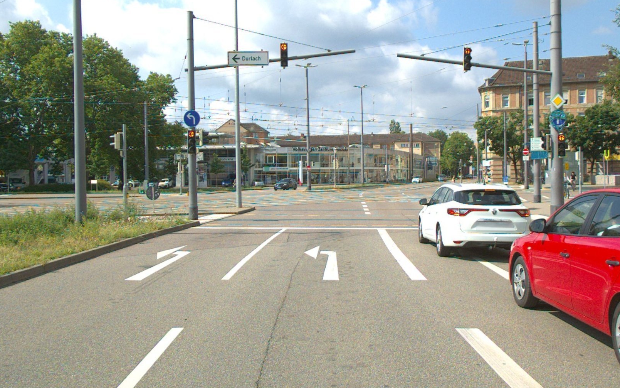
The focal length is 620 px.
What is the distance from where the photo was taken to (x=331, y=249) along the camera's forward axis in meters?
13.6

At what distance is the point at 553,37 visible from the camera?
23465 mm

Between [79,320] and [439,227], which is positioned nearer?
[79,320]

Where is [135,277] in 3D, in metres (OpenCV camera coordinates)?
(-2.66, 1.21, 9.53)

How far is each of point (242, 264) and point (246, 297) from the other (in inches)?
113

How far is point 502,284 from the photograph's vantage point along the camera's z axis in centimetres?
917

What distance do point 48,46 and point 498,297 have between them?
7874 cm

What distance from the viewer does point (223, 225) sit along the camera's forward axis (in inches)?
804

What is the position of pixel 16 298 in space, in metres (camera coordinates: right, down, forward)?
(-3.68, 1.25, 7.88)

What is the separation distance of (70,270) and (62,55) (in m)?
68.4

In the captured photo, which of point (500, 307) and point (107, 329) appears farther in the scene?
point (500, 307)

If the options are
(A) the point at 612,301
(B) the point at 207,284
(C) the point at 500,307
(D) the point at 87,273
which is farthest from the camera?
(D) the point at 87,273

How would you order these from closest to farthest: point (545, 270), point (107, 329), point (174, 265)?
point (107, 329), point (545, 270), point (174, 265)

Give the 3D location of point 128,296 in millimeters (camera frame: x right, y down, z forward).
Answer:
(-2366, 1269, 8162)

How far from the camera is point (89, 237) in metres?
14.0

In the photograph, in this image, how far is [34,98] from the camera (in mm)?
72660

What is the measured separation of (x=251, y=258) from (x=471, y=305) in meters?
5.33

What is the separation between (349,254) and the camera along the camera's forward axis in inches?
497

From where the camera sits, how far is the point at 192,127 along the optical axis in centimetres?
2274

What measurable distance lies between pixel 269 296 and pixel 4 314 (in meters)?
3.09

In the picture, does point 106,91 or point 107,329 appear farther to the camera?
point 106,91

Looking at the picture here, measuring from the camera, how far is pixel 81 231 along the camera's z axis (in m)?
14.4

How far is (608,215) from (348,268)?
544 centimetres
